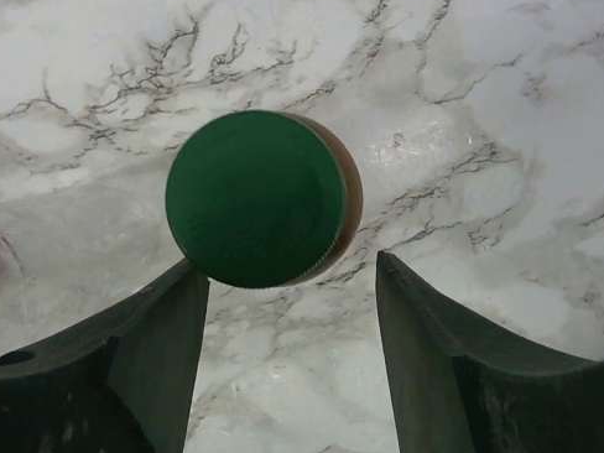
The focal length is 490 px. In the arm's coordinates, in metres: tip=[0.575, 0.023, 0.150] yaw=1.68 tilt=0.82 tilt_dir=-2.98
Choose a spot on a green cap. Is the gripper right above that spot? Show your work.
Green cap: at (254, 191)
Where the gripper would land: (290, 265)
Gap right in the image ≈ -0.003 m
Gap up in the image ≈ 0.025 m
Image right, in the arm's axes = (cos(yaw), sin(yaw)) = (cos(1.68), sin(1.68)) = (-0.109, 0.994)
Image up, in the arm's axes = (-sin(yaw), cos(yaw)) = (-0.994, -0.109)
Move = gap right · image right + gap up · image up = -0.003 · (-0.109, 0.994) + 0.025 · (-0.994, -0.109) = (-0.025, -0.006) m
Goal = tip + move = (0.575, 0.023) + (-0.025, -0.006) = (0.550, 0.017) m
Length of the move = √((-0.025)² + (-0.006)²) = 0.026 m
Lined up (within 0.02 m)? 0.026 ≥ 0.02, so no
